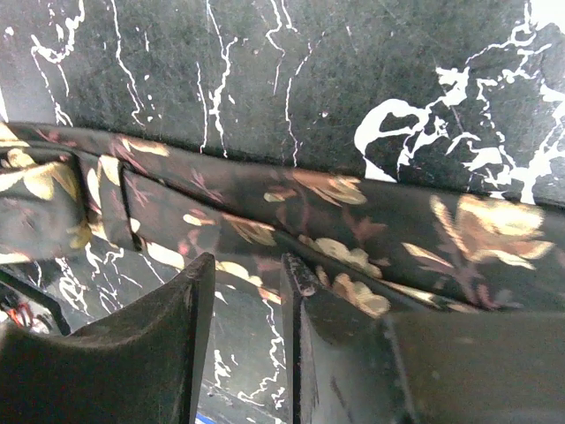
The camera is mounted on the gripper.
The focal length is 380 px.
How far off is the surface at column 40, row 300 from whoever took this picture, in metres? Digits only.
0.318

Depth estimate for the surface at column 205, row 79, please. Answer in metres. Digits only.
0.130

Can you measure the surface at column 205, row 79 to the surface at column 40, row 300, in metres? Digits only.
0.290

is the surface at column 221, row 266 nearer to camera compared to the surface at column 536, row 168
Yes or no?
no

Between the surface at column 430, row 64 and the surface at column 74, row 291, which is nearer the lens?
surface at column 430, row 64

